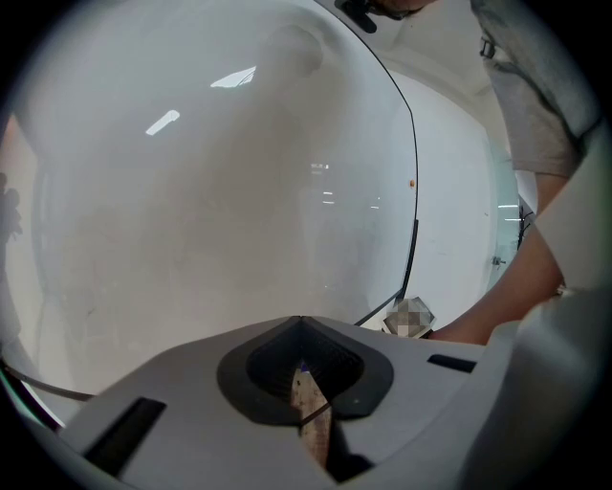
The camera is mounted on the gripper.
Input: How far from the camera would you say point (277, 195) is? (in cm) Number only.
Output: 14.6
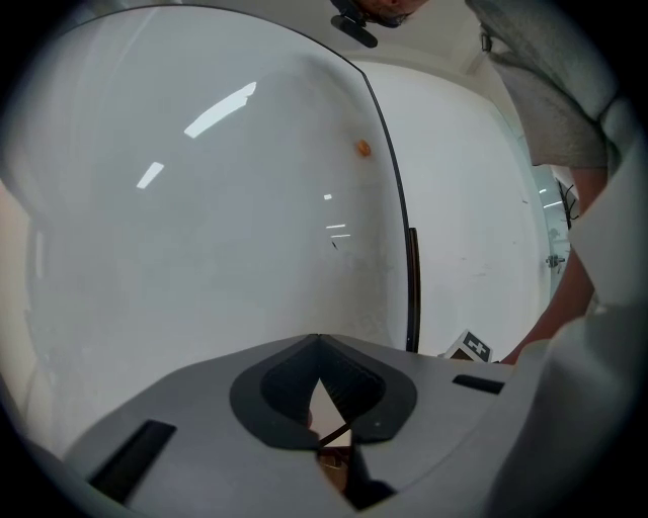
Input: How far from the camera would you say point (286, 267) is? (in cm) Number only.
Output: 13.5
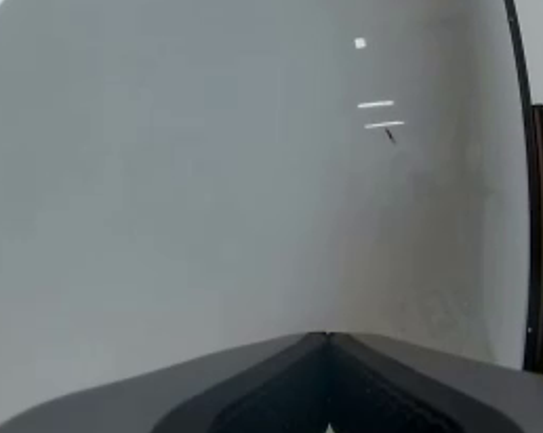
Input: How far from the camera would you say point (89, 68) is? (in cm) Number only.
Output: 10.8
